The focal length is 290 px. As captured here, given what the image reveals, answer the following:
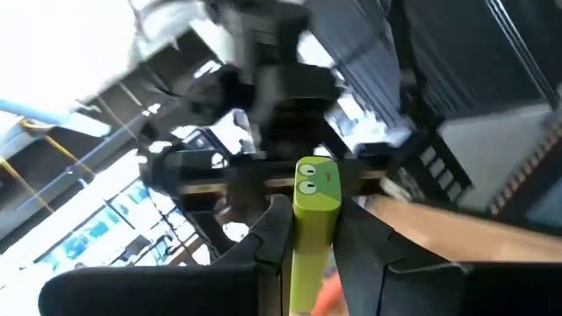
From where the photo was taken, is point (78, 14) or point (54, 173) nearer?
point (78, 14)

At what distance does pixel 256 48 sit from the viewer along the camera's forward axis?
0.764 ft

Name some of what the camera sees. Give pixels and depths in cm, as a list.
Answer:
- block [312, 219]: 8.7 cm

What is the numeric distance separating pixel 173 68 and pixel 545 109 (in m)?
4.070

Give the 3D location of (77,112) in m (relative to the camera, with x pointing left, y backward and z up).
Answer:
(2.292, -3.130, 0.537)

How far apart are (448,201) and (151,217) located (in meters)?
3.754

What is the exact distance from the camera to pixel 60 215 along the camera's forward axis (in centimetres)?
357.6

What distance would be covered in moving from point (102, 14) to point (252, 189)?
3.810 m

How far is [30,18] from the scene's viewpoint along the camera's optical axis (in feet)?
8.407

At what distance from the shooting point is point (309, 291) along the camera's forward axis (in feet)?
0.371

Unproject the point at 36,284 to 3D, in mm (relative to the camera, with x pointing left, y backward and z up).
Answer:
(3073, -3498, -1538)

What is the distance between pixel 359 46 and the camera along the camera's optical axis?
8.885ft

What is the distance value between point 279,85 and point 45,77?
393.0cm

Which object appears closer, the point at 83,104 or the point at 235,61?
the point at 235,61

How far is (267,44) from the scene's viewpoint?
0.755 ft

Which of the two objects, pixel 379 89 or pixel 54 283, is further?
pixel 379 89

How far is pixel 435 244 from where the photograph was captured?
444mm

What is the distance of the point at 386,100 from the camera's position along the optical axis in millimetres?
3011
